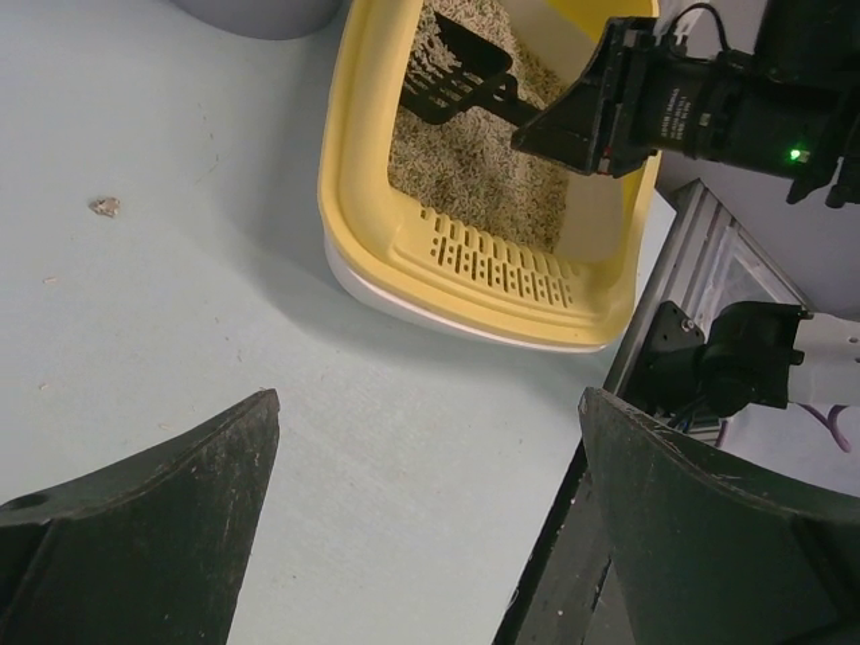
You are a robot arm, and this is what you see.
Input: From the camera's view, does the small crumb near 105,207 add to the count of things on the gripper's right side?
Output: no
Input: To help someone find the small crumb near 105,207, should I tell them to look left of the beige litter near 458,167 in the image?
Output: yes
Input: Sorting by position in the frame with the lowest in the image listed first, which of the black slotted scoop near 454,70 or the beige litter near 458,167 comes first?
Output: the beige litter
